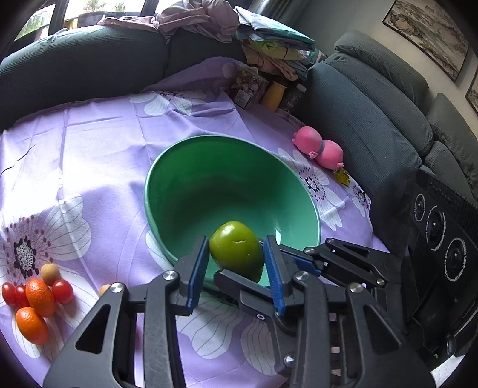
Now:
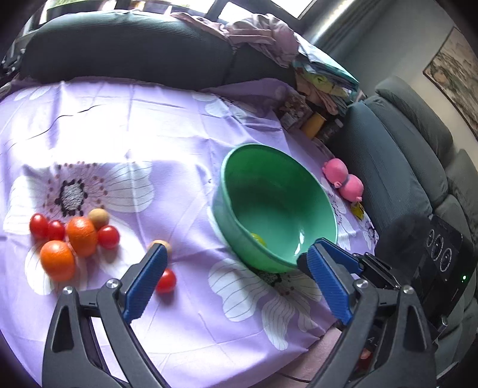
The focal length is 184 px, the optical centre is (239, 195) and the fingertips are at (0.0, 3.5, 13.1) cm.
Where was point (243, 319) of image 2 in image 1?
[217, 355]
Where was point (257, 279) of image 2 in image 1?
[224, 308]
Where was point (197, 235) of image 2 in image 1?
[140, 272]
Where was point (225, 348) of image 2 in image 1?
[208, 385]
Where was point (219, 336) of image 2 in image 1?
[197, 374]
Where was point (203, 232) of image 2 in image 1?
[146, 266]
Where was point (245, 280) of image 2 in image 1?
[208, 313]
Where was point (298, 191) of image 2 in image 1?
[262, 177]
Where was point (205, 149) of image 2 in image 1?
[144, 158]
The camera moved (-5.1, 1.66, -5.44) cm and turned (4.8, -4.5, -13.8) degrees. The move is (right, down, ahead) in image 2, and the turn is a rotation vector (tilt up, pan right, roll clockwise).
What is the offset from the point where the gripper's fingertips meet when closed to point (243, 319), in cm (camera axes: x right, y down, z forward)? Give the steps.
Same point in image 1: (217, 355)
Lens distortion: too large to triangulate
Depth ≈ 16.4 cm
Right of the camera ≈ 0.4 cm
Down from the camera ≈ 13.3 cm
From the fingertips = (right, down, depth) - fingertips = (0.4, 13.3, 16.4) - (0.0, 3.5, 13.1) = (0.4, 9.8, 3.3) cm
Between the fingers? no
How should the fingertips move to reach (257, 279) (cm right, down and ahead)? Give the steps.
Same point in image 1: (224, 308)
Lens distortion: too large to triangulate
Depth ≈ 19.6 cm
Right of the camera ≈ 2.1 cm
Down from the camera ≈ 9.7 cm
From the fingertips = (right, down, depth) - fingertips = (2.1, 9.7, 19.6) - (0.0, 3.5, 13.1) = (2.1, 6.2, 6.5) cm
Between the fingers? no
